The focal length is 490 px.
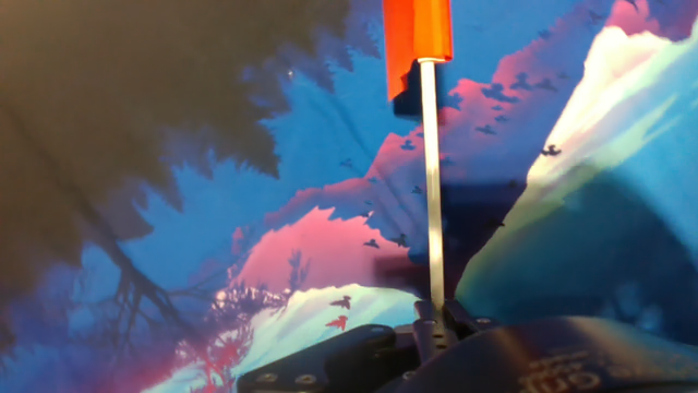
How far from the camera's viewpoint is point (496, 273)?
1.460 ft

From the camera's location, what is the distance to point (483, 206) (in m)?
0.436

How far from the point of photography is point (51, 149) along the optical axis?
1.391 feet

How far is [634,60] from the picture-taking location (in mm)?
420

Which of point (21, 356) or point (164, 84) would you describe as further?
point (21, 356)

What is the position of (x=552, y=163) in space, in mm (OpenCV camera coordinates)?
(171, -31, 431)

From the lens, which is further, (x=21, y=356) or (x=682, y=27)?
(x=21, y=356)

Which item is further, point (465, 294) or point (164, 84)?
point (465, 294)

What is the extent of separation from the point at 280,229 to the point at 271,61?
14.4cm

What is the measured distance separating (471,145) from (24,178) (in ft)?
1.272

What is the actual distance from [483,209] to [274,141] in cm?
19.3

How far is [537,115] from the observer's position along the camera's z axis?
1.393ft

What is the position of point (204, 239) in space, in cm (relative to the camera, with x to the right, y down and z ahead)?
(-13.4, 3.6, 43.7)

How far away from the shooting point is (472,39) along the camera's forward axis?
41.5 centimetres

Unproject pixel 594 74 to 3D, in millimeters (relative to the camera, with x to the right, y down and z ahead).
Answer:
(203, -105, 421)

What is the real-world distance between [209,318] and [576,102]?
374 mm

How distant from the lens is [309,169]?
428 mm

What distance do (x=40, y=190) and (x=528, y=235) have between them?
42.9 centimetres

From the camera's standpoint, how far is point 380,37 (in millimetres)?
413

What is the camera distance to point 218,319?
44.8 centimetres

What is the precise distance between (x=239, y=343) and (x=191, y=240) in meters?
0.103
